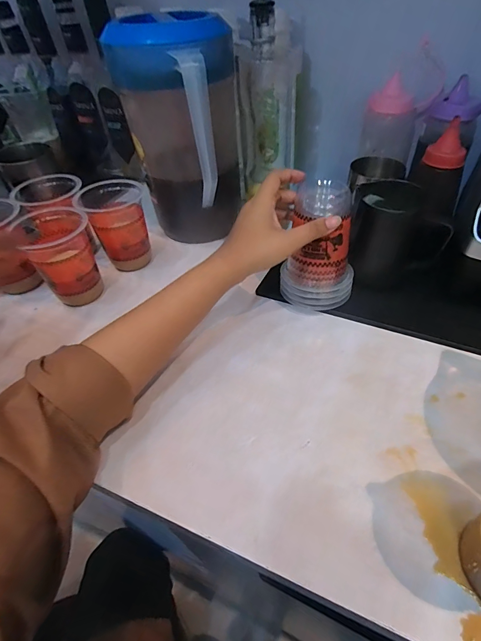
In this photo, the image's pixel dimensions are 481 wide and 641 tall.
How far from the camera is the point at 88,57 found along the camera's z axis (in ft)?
2.27

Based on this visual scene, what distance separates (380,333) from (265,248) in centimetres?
17.2

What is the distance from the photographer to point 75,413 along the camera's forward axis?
298mm

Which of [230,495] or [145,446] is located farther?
[145,446]

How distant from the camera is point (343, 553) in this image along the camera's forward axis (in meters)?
0.26

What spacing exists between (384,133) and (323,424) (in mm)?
423

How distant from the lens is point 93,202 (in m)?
0.51

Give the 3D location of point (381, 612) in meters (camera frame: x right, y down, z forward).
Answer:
(0.100, 0.206, 0.231)

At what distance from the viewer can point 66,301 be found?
49.9 centimetres

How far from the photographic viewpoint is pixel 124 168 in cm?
76.5

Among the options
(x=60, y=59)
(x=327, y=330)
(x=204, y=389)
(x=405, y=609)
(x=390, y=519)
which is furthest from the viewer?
(x=60, y=59)

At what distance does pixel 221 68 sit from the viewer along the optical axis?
1.480 ft

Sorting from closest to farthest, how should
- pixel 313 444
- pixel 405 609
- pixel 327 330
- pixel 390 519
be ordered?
pixel 405 609, pixel 390 519, pixel 313 444, pixel 327 330

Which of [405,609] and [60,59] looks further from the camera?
[60,59]

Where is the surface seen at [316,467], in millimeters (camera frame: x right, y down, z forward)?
(70, 134, 309)

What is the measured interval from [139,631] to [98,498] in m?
0.24

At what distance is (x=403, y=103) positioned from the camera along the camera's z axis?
47.5cm

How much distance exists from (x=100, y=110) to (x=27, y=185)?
0.26 metres

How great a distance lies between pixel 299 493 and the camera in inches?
11.56

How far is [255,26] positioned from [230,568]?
1.20 m

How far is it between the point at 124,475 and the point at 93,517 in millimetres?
462

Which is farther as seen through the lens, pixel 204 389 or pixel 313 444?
pixel 204 389

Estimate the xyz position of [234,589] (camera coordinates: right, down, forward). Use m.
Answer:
(-0.015, 0.755, 0.947)
